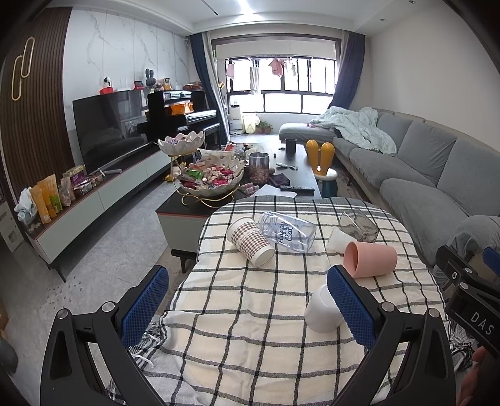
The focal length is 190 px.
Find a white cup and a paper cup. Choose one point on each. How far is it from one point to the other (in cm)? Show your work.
White cup: pixel (322, 312), depth ~ 23.0 cm
Paper cup: pixel (250, 241), depth ~ 37.0 cm
Gap across the image ~ 13.2 cm
Depth gap = 37.0 - 23.0 = 14.0 cm
Straight-line distance = sqrt(gap across the image**2 + depth gap**2) = sqrt(13.2**2 + 14.0**2) = 19.2 cm
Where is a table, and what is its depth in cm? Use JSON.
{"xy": [250, 312], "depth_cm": 29.2}
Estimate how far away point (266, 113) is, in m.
4.301
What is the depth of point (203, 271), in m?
0.371
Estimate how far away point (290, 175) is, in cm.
100.9
